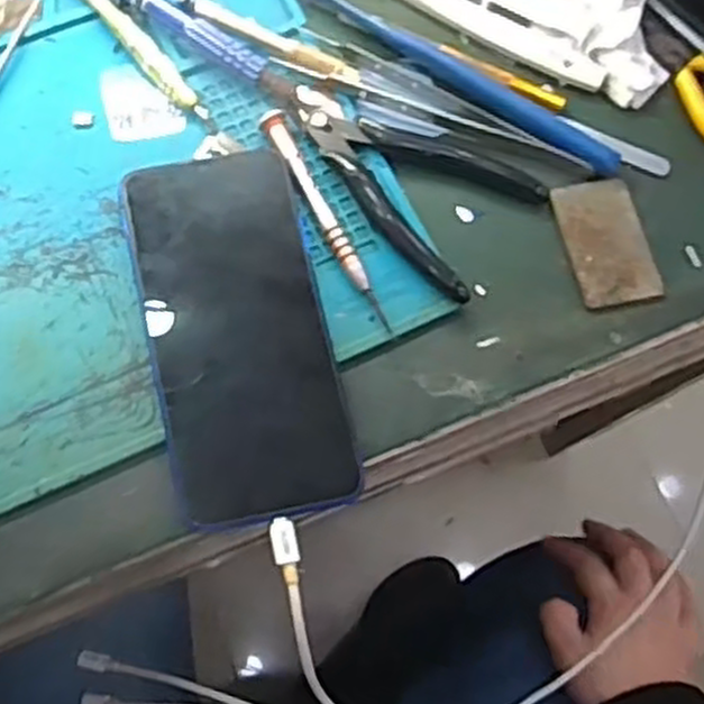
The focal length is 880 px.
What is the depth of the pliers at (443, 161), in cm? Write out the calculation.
Opposite edges: (297, 87), (466, 303)
True size across the line of sight ≈ 12.5 cm
Apparent size = √((466 − 297)² + (303 − 87)²) = 274 px
Distance from the camera = focal length × true size ÷ apparent size = 880 × 12.5 ÷ 274 = 40.1 cm
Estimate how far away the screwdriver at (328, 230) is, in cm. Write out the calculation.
Opposite edges: (270, 110), (391, 335)
True size across the line of sight ≈ 11.5 cm
Apparent size = √((391 − 270)² + (335 − 110)²) = 255 px
Distance from the camera = focal length × true size ÷ apparent size = 880 × 11.5 ÷ 255 = 39.7 cm
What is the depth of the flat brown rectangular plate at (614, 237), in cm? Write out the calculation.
Opposite edges: (584, 182), (627, 305)
True size across the line of sight ≈ 5.9 cm
Apparent size = √((627 − 584)² + (305 − 182)²) = 130 px
Distance from the camera = focal length × true size ÷ apparent size = 880 × 5.9 ÷ 130 = 39.9 cm
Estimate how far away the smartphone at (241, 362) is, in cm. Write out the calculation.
Opposite edges: (203, 159), (277, 518)
True size across the line of sight ≈ 15.6 cm
Apparent size = √((277 − 203)² + (518 − 159)²) = 367 px
Distance from the camera = focal length × true size ÷ apparent size = 880 × 15.6 ÷ 367 = 37.4 cm
